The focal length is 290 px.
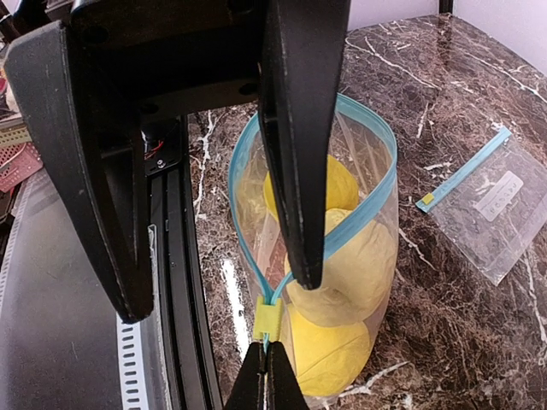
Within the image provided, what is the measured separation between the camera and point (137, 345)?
0.295 m

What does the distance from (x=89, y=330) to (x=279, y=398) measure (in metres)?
0.373

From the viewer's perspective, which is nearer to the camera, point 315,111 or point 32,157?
point 315,111

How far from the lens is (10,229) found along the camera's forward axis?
514 mm

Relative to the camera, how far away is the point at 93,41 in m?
0.062

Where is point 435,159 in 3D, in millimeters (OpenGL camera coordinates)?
(217, 59, -329)

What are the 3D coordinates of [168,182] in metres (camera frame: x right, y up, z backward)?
(-0.147, 0.036, -0.431)

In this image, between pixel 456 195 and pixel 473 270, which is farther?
pixel 456 195

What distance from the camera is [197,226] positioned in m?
0.369

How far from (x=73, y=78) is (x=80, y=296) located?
410 millimetres

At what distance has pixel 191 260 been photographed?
13.48 inches

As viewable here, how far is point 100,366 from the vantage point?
28.7 centimetres

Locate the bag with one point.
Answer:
[376,213]

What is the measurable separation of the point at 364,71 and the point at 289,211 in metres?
0.491

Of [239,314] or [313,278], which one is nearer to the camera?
[313,278]

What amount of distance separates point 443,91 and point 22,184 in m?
0.982

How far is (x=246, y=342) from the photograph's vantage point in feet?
0.893

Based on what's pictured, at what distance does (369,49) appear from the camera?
0.500 meters
